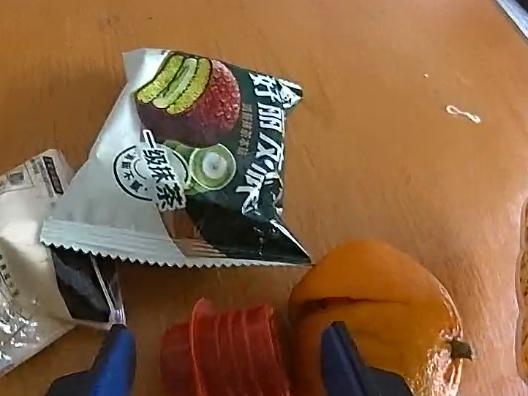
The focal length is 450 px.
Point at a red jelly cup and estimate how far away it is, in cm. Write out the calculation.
Location: (223, 372)
Opposite edges: (162, 382), (286, 363)
Size in the image = sqrt((286 - 162)^2 + (382 - 363)^2) = 125 px
Physical size ≈ 3.5 cm
Distance from the camera = focal length * physical size / size in the image = 450 * 3.5 / 125 = 12.6 cm
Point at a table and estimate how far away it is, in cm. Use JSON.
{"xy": [300, 12], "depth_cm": 25.8}
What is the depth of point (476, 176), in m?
0.229
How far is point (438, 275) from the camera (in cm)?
19.1
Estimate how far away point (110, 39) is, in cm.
21.3
